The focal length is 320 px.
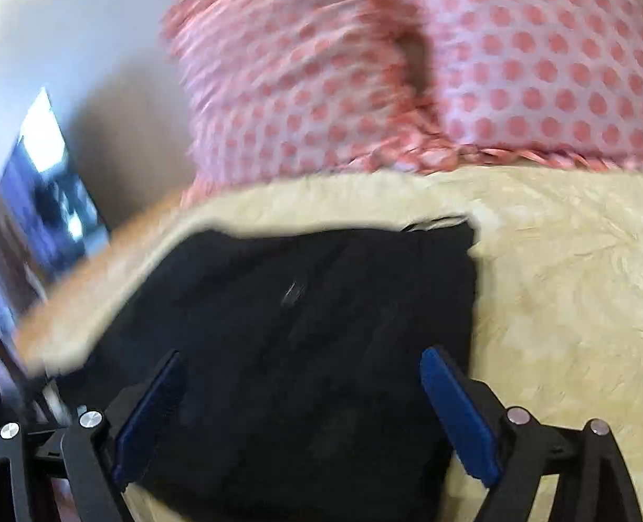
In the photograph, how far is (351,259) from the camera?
22.9cm

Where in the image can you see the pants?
(305,368)

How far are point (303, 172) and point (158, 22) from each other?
54.7 centimetres

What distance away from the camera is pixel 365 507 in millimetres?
102

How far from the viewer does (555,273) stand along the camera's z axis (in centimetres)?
18.6

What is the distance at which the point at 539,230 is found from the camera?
22.8 centimetres

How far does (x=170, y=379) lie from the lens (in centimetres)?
9.2

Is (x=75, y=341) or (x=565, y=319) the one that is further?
(x=75, y=341)

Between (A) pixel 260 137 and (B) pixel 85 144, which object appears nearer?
(A) pixel 260 137

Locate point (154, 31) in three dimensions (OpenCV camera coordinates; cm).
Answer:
(-38.8, -55.1, 54.8)

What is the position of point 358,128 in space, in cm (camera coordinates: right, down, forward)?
(5.4, -18.8, 43.3)

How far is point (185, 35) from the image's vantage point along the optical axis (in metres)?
0.499

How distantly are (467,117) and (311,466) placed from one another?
41.1 centimetres

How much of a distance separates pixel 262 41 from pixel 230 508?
0.570m

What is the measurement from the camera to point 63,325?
34.8cm

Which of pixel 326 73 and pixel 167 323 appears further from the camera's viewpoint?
pixel 326 73

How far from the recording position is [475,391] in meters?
0.081

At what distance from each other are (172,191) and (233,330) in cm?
70.7
